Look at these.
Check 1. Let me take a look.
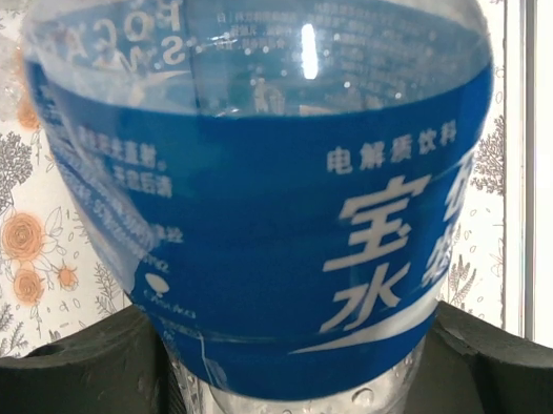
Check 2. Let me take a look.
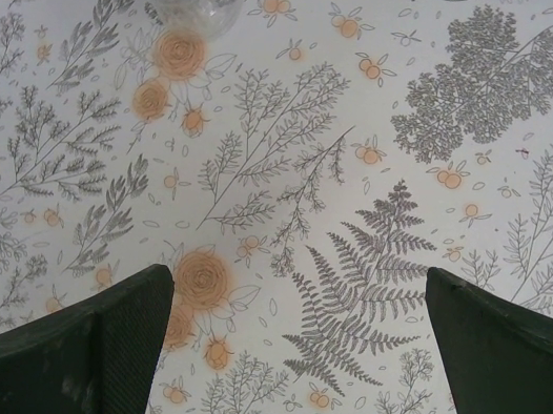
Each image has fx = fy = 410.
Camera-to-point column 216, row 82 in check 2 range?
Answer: around 31.4 centimeters
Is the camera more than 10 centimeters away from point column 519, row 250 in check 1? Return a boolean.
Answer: true
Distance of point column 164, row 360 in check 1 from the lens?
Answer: around 9.1 centimeters
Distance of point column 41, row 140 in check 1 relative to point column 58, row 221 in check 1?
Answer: around 7.0 centimeters
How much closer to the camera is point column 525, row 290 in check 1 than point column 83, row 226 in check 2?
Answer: 5.4 centimeters
